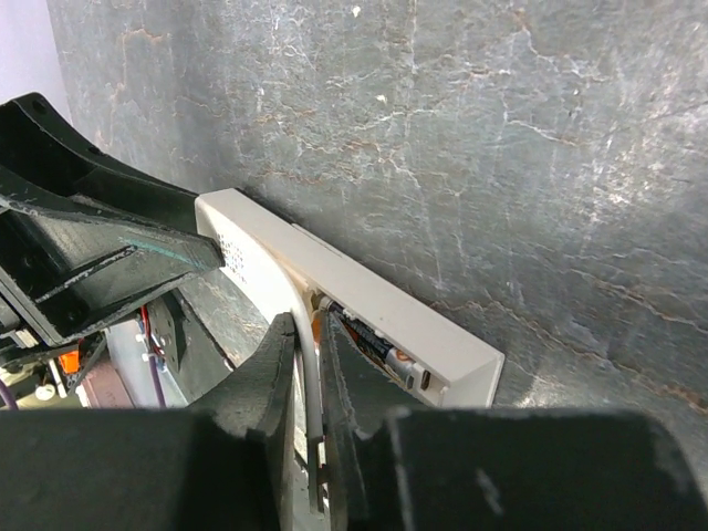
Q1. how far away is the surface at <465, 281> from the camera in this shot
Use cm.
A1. 13.5 centimetres

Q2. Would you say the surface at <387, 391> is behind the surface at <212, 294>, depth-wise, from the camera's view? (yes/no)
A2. No

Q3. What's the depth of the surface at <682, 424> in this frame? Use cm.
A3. 10.1 centimetres

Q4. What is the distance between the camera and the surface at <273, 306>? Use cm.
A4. 16.7 centimetres

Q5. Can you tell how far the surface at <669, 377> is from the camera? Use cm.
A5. 10.0 centimetres

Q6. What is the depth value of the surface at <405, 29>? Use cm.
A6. 12.7 centimetres

